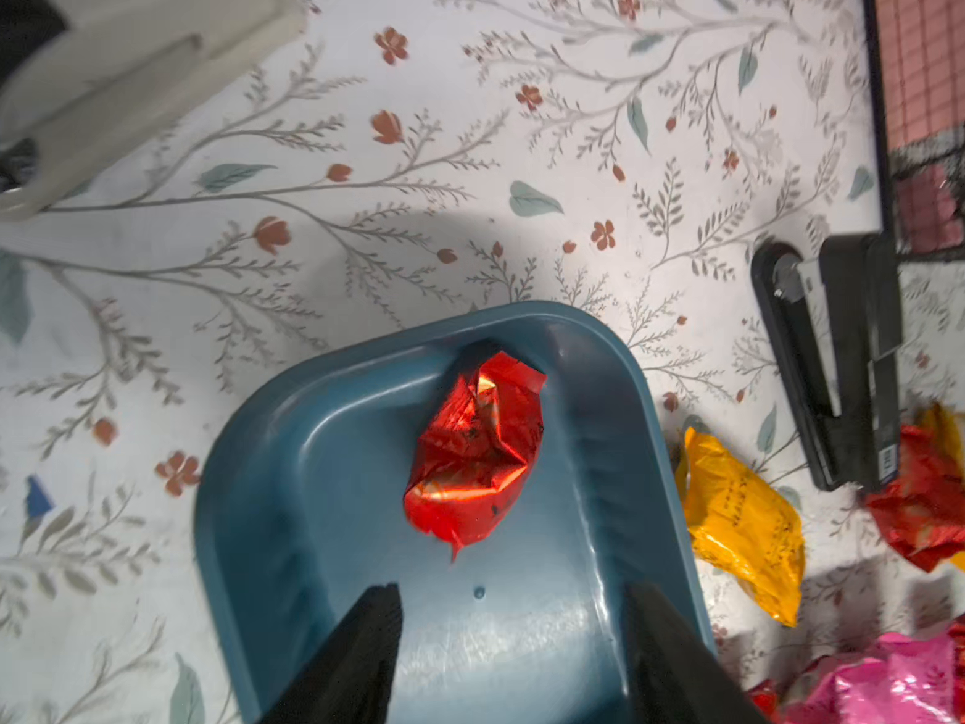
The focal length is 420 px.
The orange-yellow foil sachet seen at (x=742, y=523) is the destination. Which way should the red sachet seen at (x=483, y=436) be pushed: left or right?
right
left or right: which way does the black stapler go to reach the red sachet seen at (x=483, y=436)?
left
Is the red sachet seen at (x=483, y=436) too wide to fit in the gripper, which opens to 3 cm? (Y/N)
Y
